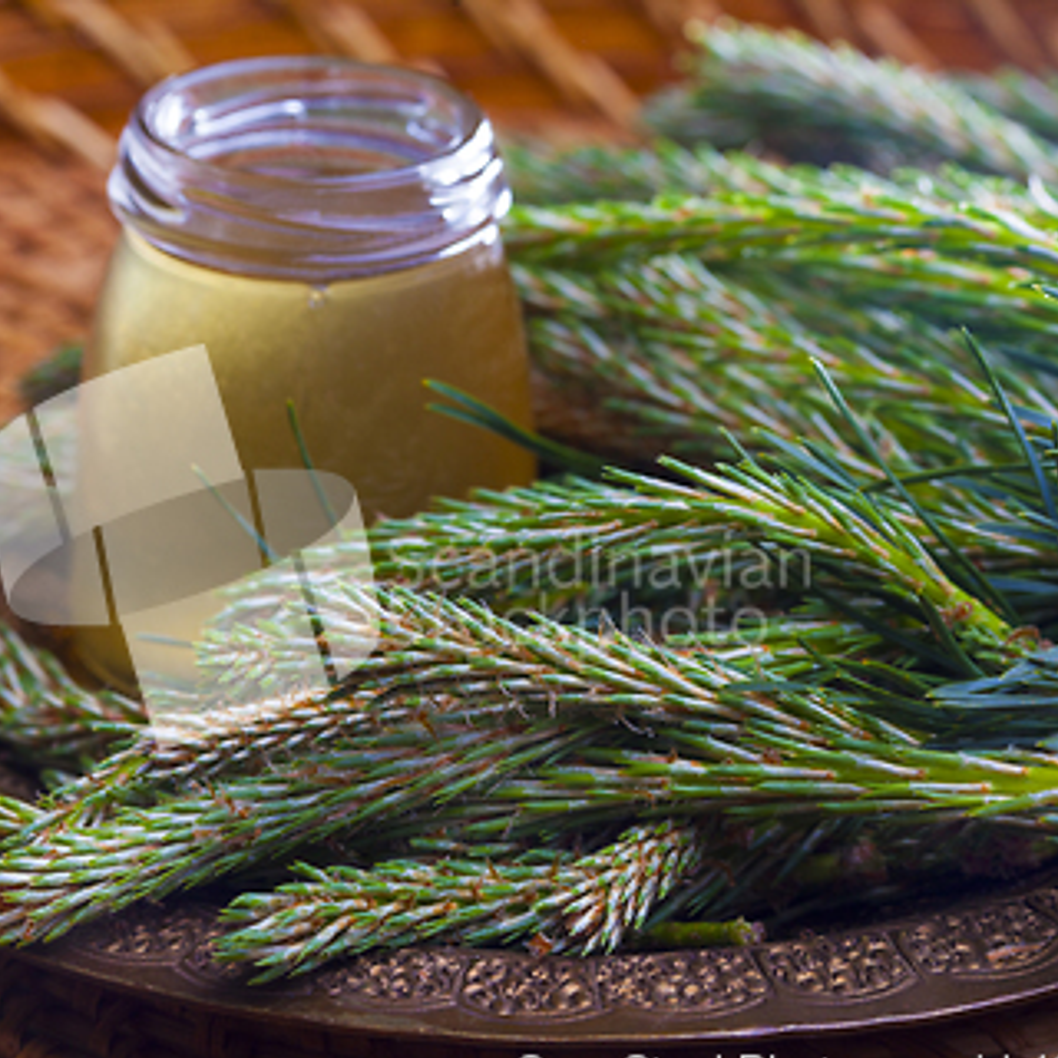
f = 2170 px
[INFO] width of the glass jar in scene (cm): 6.2
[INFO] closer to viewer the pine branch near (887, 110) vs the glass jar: glass jar
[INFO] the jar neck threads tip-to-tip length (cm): 5.2
